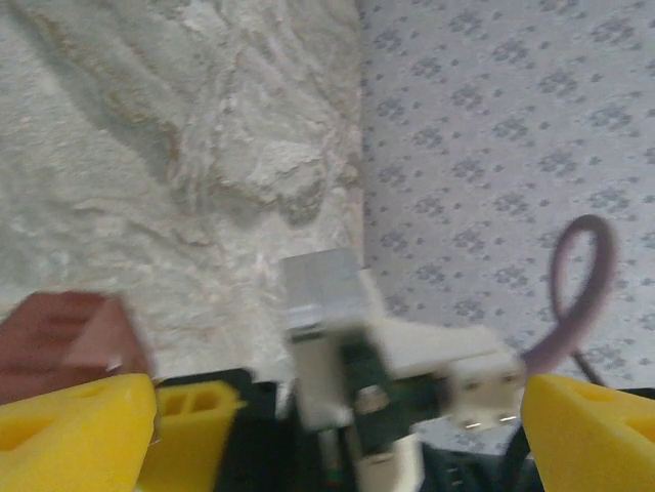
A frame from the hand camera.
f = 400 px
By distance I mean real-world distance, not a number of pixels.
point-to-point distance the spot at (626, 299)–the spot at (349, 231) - 16 inches.
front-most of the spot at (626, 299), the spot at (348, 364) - The spot at (348, 364).
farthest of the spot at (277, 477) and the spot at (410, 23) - The spot at (410, 23).
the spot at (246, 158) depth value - 16 inches.
